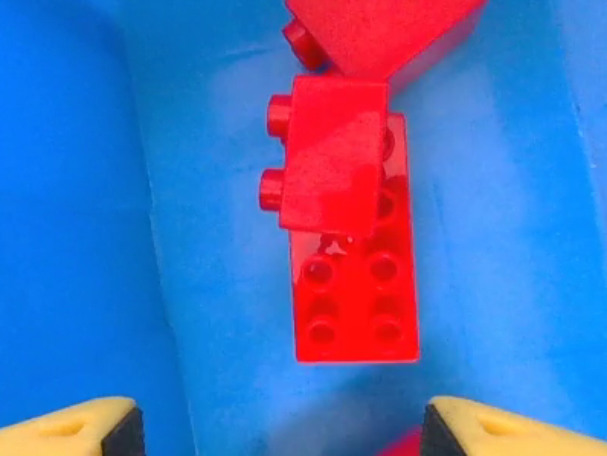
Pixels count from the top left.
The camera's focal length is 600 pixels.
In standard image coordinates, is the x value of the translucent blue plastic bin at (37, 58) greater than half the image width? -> no
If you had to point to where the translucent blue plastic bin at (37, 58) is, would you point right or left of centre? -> left
